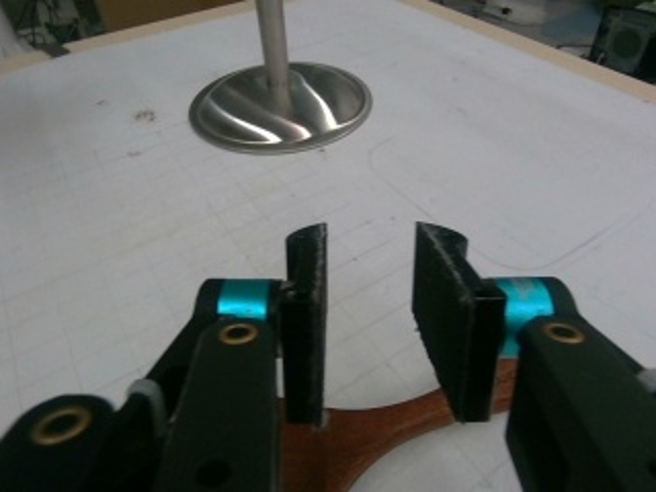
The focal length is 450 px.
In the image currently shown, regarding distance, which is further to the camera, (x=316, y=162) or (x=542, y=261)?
(x=316, y=162)

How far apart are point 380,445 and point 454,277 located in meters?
0.105

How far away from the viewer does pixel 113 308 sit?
22.4cm

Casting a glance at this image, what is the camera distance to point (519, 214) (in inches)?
10.31

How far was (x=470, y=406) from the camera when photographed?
0.255 feet

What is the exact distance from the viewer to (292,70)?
1.295 ft

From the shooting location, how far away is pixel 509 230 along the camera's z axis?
0.253 m

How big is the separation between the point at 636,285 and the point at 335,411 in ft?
0.546

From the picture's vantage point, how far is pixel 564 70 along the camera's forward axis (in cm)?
39.0

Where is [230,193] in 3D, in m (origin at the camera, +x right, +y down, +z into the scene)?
(-0.062, -0.033, 0.285)

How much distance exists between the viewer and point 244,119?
1.120 feet

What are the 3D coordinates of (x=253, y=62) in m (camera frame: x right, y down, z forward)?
(-0.072, -0.177, 0.427)

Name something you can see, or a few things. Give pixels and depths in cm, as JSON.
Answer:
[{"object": "white mat", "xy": [56, 224], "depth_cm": 27.1}, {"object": "metal stand", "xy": [281, 101], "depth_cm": 35.6}]

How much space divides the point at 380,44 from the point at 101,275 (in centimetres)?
34.9

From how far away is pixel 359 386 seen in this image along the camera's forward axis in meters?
0.190

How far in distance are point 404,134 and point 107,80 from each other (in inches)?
11.12

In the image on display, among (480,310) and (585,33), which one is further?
(585,33)

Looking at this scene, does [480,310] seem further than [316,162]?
No
